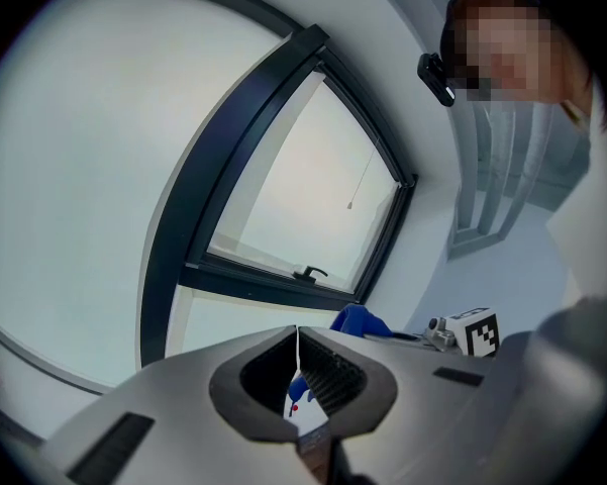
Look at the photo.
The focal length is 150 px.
Is the gap between the camera and point (222, 336) smaller than 10 in? (yes/no) No.
Please report the distance between the lens and point (363, 373). 2.0 in.
Which is further into the scene, point (184, 292) or point (291, 278)? Point (291, 278).
i need the depth for point (247, 172) 16.0 in.
